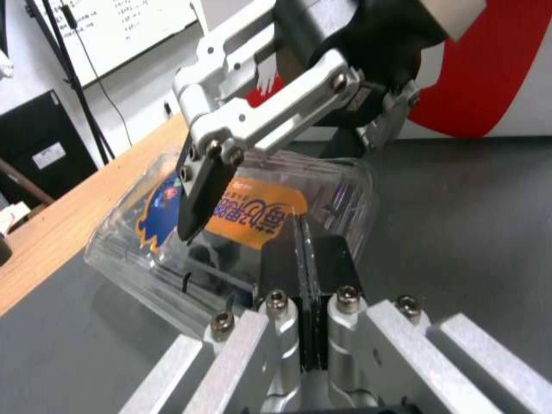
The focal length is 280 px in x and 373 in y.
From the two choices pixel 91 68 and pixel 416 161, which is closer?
pixel 416 161

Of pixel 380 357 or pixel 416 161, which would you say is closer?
pixel 380 357

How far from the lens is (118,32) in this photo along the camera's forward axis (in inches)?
77.02

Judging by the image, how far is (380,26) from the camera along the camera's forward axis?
0.371ft

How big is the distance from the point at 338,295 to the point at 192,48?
2.83 meters

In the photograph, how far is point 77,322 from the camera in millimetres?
208

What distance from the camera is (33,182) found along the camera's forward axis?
190.3cm

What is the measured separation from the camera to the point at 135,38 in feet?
6.71

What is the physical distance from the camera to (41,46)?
5.941 feet

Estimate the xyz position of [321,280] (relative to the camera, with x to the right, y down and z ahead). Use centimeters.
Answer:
(1.7, 2.0, 10.4)

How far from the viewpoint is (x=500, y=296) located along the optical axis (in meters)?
0.12

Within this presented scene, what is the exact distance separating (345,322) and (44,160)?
250.1 cm

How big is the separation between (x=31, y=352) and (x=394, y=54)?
0.924 feet

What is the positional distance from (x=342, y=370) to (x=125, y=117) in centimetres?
257.8

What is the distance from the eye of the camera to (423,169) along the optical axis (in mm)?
182

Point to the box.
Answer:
[339,190]

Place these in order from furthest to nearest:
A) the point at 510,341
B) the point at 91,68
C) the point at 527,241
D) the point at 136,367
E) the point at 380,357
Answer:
the point at 91,68 > the point at 136,367 > the point at 527,241 > the point at 510,341 > the point at 380,357

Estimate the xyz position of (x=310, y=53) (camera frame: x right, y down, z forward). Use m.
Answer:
(0.013, -0.047, 0.111)
